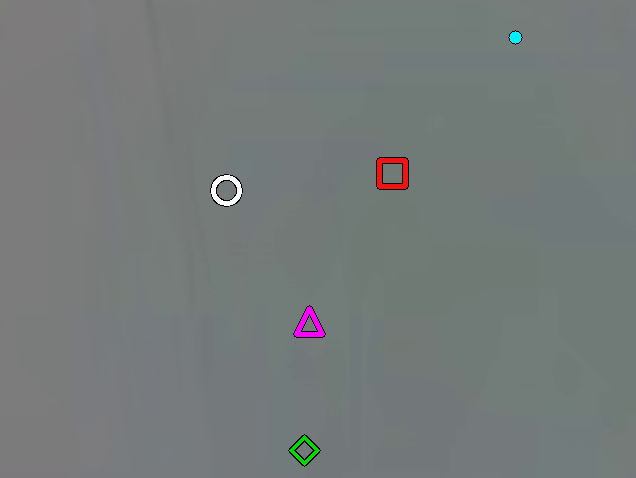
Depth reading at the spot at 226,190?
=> Close to 20.1 inches.
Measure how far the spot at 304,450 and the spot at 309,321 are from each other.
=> That's roughly 1.7 inches.
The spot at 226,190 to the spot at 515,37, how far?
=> That's roughly 4.4 inches.
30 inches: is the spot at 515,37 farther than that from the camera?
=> no
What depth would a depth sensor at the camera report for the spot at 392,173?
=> Looks like 19.8 inches.
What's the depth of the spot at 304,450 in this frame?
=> Maybe 19.9 inches.
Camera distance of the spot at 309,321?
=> Depth: 19.9 inches.
